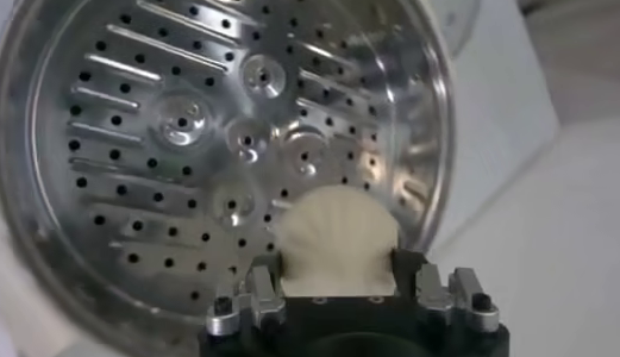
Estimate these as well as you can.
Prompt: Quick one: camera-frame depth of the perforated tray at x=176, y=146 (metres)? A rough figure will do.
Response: 0.28 m

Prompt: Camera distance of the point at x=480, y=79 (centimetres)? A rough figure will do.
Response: 60 cm

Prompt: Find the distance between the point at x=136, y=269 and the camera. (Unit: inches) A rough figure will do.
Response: 11 in

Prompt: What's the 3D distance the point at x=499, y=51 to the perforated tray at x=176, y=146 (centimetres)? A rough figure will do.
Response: 54 cm

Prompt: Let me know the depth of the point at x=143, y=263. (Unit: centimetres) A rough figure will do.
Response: 28 cm

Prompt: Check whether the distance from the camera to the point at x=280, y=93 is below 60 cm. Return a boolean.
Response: True

